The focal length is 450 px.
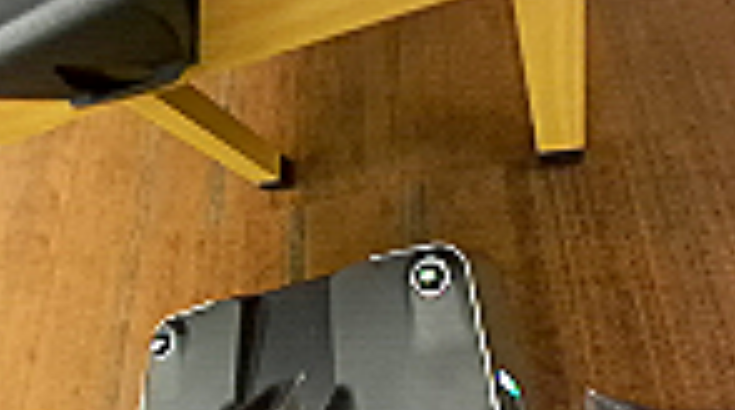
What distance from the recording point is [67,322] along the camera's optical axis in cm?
144.8

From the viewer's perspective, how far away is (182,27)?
1.074 ft

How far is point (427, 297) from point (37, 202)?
1862mm

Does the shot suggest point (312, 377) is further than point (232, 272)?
No

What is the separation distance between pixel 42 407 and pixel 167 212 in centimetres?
67.7

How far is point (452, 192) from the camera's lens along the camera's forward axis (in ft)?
3.202

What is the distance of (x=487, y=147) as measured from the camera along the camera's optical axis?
38.24 inches

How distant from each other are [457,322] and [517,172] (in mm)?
437

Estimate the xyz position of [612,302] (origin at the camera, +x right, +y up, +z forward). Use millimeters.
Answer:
(419, -167, 765)

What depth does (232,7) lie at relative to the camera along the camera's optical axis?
339 millimetres

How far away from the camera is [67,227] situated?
1.668 metres

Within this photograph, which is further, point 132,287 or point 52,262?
point 52,262

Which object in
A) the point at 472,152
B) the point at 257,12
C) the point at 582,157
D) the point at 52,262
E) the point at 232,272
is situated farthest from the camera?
the point at 52,262

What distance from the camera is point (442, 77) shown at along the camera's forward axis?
3.585 feet

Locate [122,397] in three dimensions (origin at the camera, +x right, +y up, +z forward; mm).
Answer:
(-653, -515, 1215)

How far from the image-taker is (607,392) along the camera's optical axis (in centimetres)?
72.4

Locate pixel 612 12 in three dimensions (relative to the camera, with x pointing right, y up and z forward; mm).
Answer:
(518, 408, 946)

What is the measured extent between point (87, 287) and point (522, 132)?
1399 millimetres

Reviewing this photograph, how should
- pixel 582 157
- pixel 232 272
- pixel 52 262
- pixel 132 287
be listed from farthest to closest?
pixel 52 262 → pixel 132 287 → pixel 232 272 → pixel 582 157

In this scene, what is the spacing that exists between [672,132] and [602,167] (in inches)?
5.15

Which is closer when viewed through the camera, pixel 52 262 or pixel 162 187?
pixel 162 187

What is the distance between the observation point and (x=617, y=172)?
2.739ft

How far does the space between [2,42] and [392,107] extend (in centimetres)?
87.7
